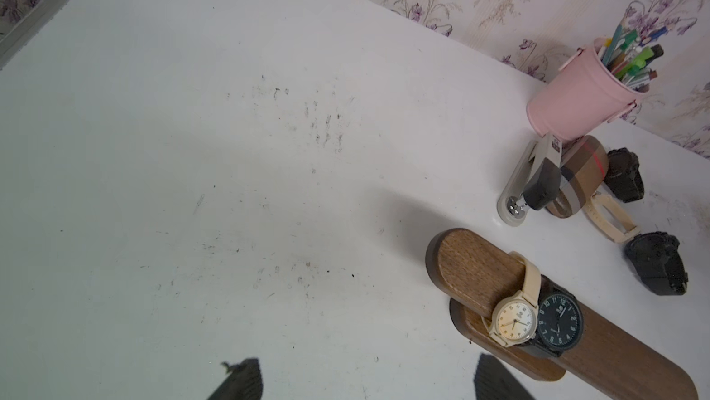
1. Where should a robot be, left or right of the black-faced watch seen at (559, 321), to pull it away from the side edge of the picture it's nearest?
left
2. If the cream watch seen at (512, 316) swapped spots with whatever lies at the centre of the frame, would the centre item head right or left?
right
